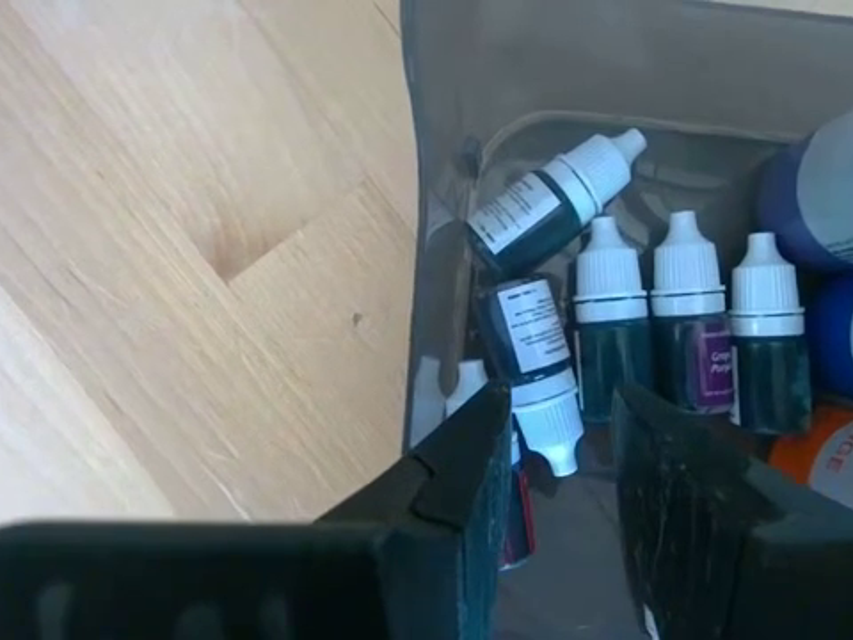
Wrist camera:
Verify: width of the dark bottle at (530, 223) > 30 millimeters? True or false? False
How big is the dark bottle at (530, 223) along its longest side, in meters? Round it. I make the dark bottle at (530, 223) about 0.05 meters.
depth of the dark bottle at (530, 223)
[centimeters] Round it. 13 centimeters from the camera.
